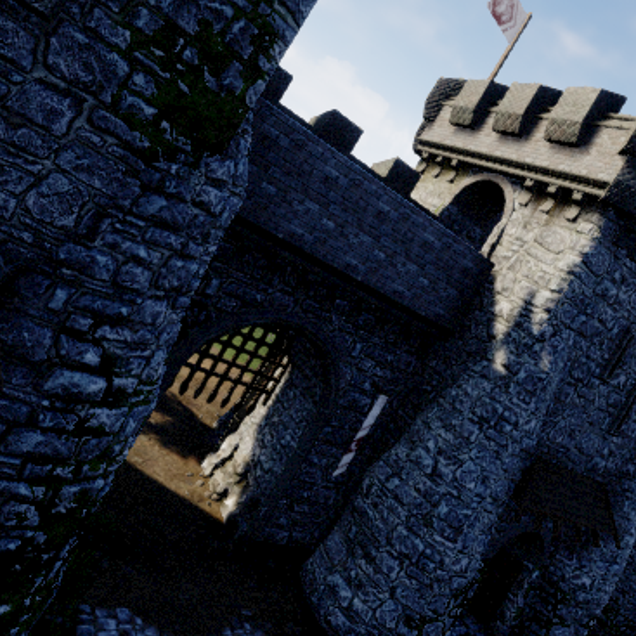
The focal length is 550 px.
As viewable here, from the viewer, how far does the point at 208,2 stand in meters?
8.64

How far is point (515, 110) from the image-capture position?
1744 cm

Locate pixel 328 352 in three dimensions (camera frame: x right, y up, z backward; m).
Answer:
(0.39, -0.91, -16.16)

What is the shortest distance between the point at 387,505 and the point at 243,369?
627cm

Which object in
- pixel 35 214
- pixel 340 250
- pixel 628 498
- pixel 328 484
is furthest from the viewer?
pixel 628 498

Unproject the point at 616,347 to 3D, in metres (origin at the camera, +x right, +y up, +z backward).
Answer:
(9.54, -0.93, -16.85)

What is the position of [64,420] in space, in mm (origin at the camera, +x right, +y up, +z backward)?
(-3981, -1561, -9805)

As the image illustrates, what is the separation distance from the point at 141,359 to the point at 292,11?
6636 mm

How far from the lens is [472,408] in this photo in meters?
15.7

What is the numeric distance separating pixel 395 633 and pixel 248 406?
803 centimetres

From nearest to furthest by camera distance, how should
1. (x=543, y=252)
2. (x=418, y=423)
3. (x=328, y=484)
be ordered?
1. (x=543, y=252)
2. (x=418, y=423)
3. (x=328, y=484)

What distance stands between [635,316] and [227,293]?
495 inches

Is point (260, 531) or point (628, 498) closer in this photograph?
point (260, 531)

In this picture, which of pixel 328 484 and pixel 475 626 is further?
pixel 475 626

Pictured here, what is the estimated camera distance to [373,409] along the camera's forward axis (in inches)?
659

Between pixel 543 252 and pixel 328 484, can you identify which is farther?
pixel 328 484

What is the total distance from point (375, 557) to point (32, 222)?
1215 cm

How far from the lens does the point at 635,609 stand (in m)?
24.3

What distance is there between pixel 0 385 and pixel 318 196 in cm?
786

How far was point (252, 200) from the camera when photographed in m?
13.2

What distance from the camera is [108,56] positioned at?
27.8ft

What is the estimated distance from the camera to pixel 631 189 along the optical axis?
45.5 feet

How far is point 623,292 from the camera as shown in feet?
52.4
